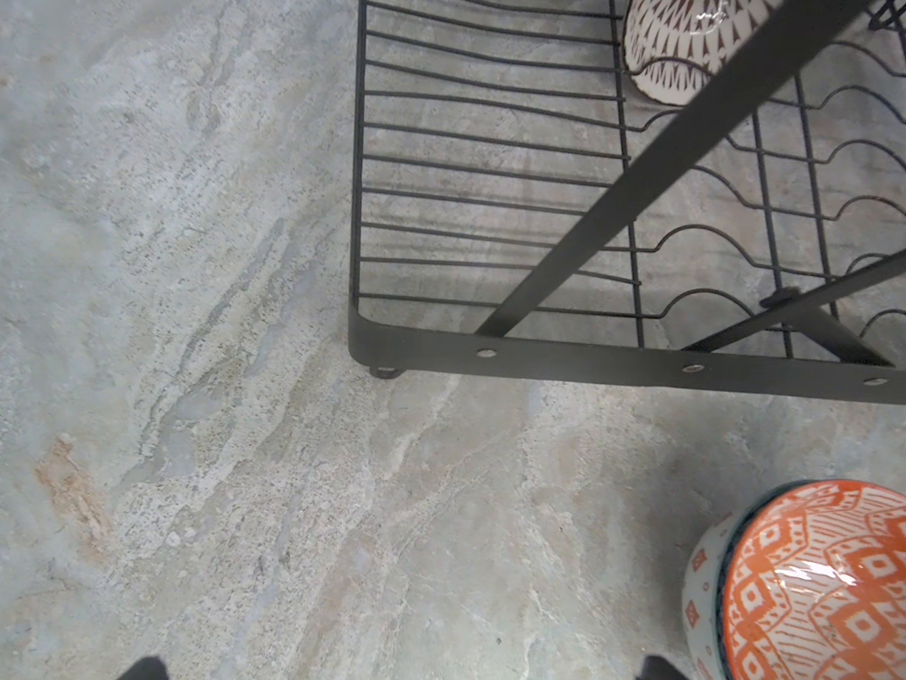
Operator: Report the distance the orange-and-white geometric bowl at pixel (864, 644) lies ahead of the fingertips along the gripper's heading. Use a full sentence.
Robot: The approach depth from the fingertips to the orange-and-white geometric bowl at pixel (864, 644) is about 3.6 inches.
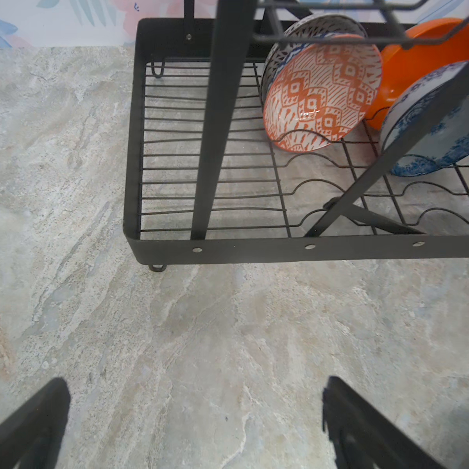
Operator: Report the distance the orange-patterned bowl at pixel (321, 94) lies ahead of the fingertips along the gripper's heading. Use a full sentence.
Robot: The approach depth from the fingertips to the orange-patterned bowl at pixel (321, 94) is about 11.3 inches.
